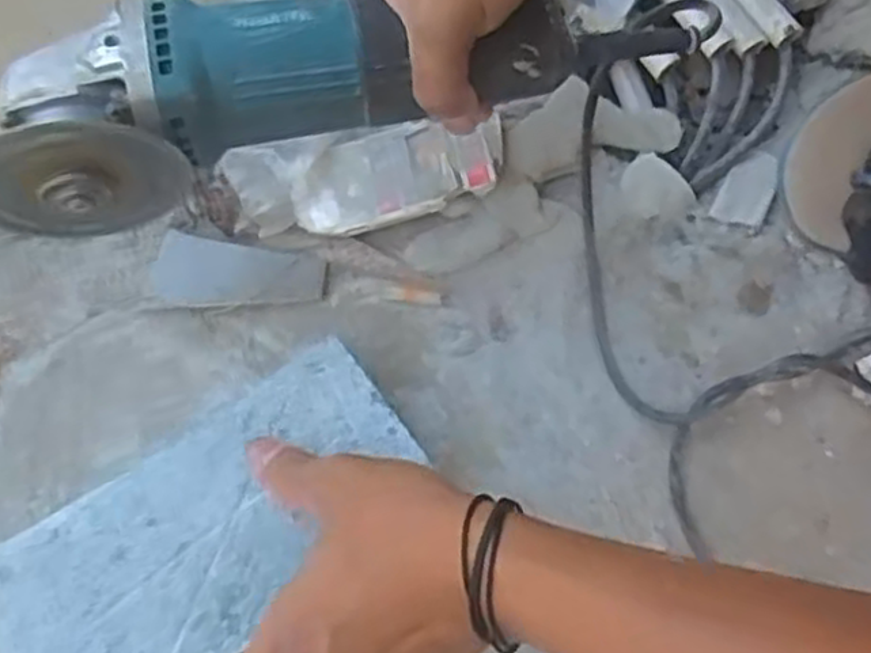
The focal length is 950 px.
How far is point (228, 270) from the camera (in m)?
0.545
